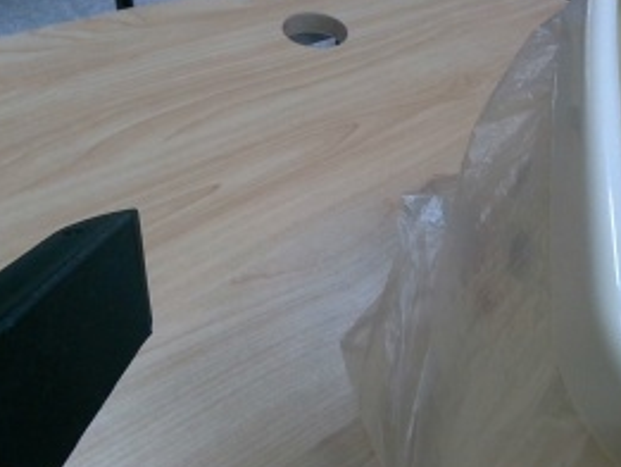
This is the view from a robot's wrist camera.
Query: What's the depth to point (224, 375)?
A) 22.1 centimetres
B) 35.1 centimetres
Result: A
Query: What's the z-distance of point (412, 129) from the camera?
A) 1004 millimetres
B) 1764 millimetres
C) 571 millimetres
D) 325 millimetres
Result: D
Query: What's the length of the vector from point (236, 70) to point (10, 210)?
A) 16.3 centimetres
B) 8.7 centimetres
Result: A
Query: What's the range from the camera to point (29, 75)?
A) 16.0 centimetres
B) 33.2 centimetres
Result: B
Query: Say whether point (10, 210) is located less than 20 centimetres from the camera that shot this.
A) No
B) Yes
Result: A
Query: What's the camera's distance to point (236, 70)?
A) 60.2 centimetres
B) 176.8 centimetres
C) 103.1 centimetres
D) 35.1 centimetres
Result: D
